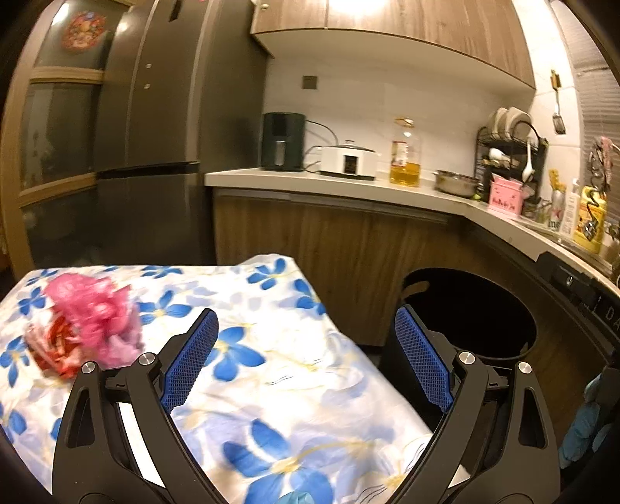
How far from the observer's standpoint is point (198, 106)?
0.675 m

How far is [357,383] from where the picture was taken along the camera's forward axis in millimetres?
220

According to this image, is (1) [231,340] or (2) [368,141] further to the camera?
(2) [368,141]

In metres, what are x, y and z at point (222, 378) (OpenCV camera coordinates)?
(-0.089, 0.138, 0.209)

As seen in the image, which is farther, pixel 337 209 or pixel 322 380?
pixel 337 209

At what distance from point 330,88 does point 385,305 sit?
1.184 metres

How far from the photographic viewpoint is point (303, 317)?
344 millimetres

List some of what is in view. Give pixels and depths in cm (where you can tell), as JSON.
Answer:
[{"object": "crumpled pink plastic bag", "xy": [97, 314]}, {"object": "red wrapper", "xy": [58, 349]}, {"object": "flowered tablecloth", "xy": [271, 372], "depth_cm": 23.5}, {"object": "fridge", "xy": [162, 135], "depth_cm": 68.1}]

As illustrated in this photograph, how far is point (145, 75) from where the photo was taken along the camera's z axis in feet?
1.947

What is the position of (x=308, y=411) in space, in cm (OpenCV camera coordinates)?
(0.1, 16.0, 19.0)

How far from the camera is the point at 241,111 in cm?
99.1

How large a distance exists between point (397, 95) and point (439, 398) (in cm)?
144.2

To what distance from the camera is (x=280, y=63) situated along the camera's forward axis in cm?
110.7

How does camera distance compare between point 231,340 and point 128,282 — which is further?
point 128,282

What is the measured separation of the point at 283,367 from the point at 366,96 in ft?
4.472

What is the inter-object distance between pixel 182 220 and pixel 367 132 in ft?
3.422

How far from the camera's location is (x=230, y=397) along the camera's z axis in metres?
0.189

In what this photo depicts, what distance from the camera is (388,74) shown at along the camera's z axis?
103.3cm
